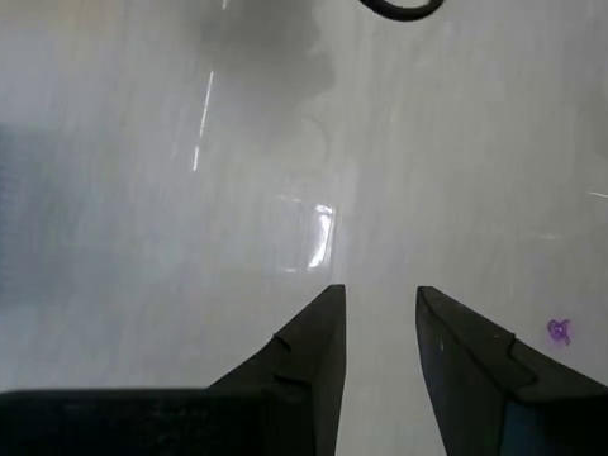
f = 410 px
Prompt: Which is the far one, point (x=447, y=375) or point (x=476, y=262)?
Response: point (x=476, y=262)

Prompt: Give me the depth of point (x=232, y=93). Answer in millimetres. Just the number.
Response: 314

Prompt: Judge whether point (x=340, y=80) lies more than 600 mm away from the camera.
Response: Nope

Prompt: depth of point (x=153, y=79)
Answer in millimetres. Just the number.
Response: 308

